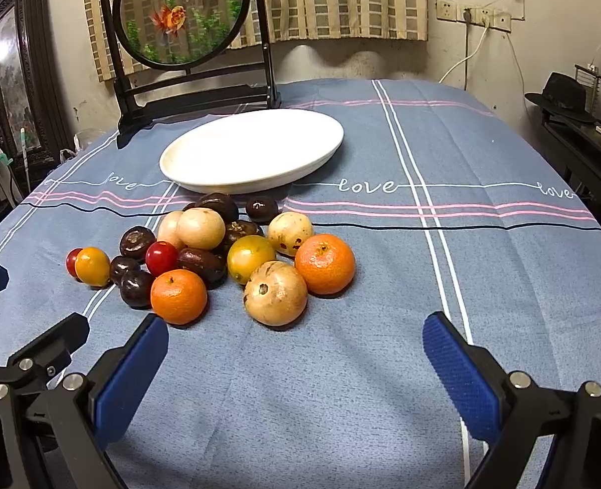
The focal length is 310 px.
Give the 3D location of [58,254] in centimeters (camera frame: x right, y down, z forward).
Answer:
(-30.2, 1.7, 29.6)

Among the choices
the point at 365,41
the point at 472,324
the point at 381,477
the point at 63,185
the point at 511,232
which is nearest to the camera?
the point at 381,477

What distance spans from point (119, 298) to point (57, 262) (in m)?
0.138

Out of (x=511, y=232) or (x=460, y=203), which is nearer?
(x=511, y=232)

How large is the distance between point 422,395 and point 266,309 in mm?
114

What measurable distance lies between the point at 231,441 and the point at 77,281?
23.7cm

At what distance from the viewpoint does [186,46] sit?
0.490 metres

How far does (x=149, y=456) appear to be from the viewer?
13.5 cm

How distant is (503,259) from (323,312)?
6.40 inches

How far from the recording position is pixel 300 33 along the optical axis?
0.959 meters

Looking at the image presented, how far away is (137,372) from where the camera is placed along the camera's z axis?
0.264 feet

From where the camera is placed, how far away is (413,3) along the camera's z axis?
0.745 metres

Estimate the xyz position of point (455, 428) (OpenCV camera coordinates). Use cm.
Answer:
(8.9, 10.8, 13.7)

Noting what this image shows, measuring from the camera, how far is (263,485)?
4.99 inches

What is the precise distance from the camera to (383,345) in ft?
0.618

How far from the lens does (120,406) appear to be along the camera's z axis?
66 mm

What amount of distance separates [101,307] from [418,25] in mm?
1137

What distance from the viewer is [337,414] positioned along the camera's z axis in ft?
0.517

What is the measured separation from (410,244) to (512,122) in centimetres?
126.3

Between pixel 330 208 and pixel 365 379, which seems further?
pixel 330 208

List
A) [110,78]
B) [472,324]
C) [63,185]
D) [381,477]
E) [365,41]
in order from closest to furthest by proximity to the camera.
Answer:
[381,477] < [472,324] < [63,185] < [365,41] < [110,78]

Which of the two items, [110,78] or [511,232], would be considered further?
[110,78]

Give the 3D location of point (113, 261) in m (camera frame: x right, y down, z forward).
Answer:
(-0.178, 0.019, 0.253)
